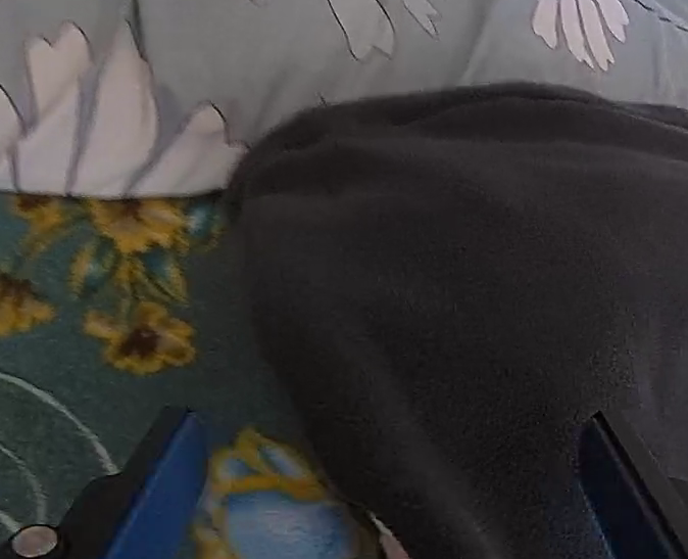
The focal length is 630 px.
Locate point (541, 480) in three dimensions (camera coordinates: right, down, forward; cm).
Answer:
(4.3, 4.6, 13.0)

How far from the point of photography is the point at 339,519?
0.234 m

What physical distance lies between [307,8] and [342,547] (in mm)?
224

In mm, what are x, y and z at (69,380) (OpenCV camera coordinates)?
(-98, 37, 207)

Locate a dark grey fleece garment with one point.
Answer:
(538, 305)

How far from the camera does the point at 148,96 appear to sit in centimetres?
22.4

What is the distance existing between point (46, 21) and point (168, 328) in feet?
0.417

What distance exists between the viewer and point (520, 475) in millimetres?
130

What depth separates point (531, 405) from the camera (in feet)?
0.452

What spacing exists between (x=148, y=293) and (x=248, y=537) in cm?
9.9

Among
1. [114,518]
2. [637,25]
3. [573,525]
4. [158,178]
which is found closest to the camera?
[114,518]

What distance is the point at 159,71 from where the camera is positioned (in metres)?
0.223

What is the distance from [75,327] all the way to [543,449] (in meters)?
0.166

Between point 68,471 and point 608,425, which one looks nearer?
point 608,425

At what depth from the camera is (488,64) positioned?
0.988ft

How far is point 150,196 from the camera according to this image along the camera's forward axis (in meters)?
0.245

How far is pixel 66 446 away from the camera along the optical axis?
0.198 metres

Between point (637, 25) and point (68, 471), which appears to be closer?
point (68, 471)
